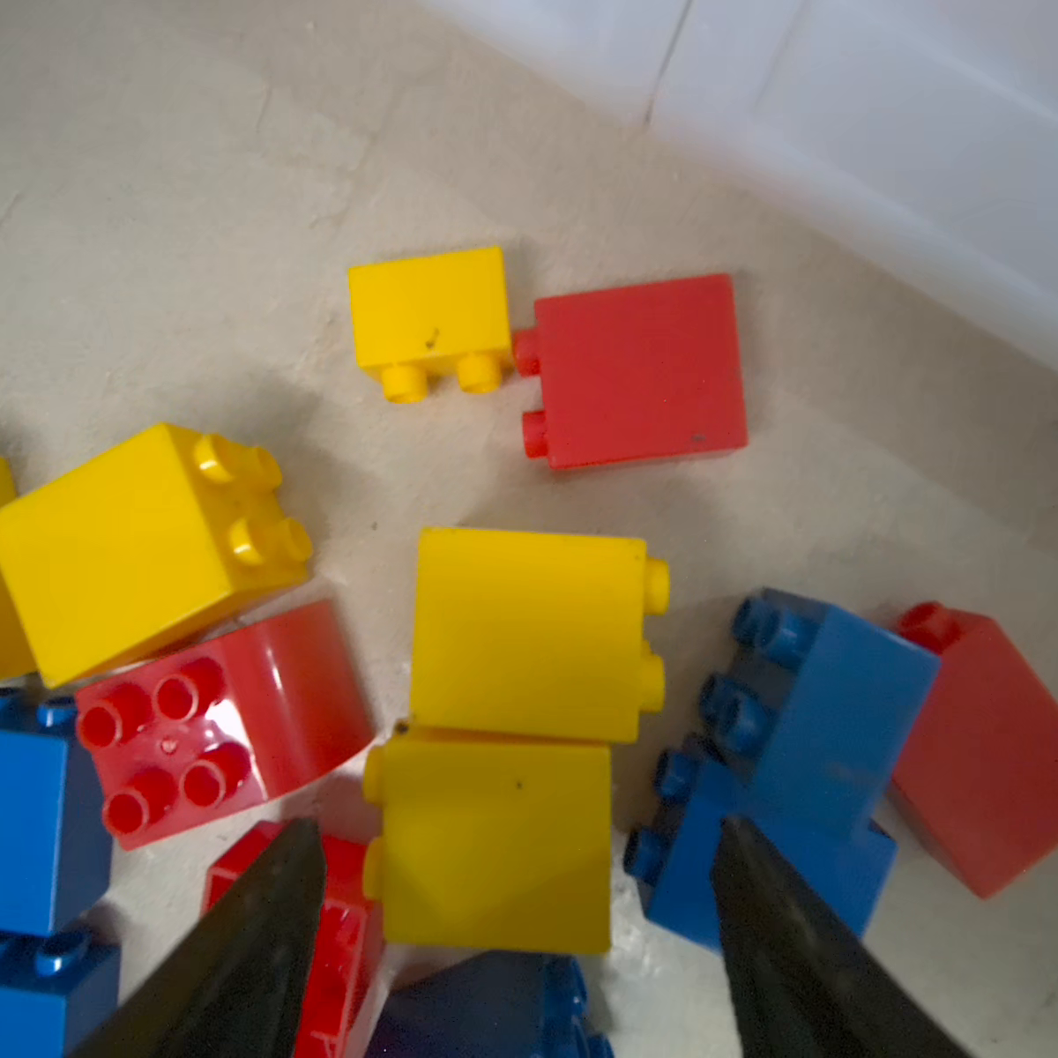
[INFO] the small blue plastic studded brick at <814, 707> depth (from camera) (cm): 9.8
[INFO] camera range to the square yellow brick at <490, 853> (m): 0.103
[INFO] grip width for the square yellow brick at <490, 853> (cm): 3.9
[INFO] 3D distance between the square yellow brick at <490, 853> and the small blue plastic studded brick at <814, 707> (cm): 5.9
